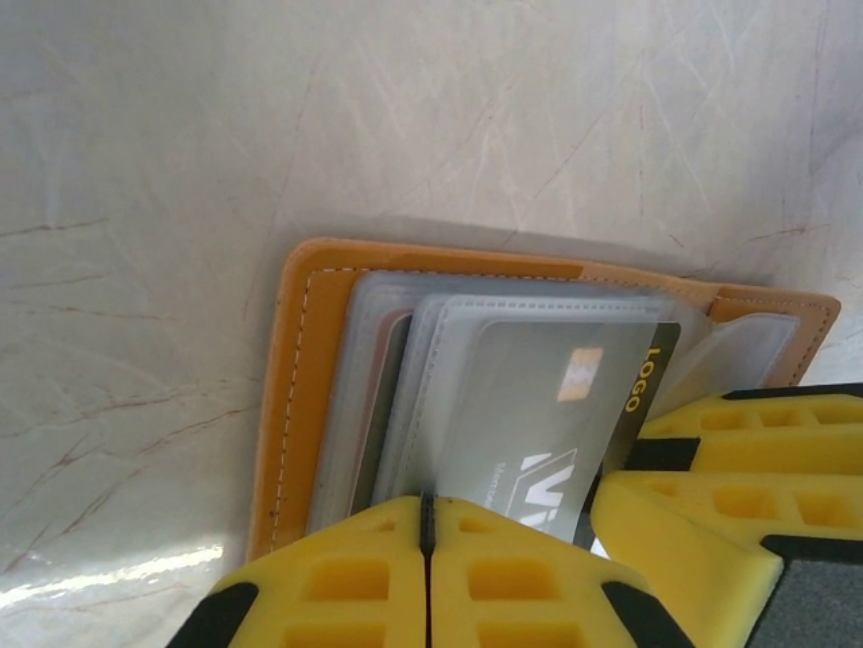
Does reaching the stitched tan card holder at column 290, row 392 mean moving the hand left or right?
Left.
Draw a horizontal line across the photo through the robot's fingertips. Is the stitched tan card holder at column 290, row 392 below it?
No.
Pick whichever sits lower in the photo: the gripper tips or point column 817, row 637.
Point column 817, row 637.
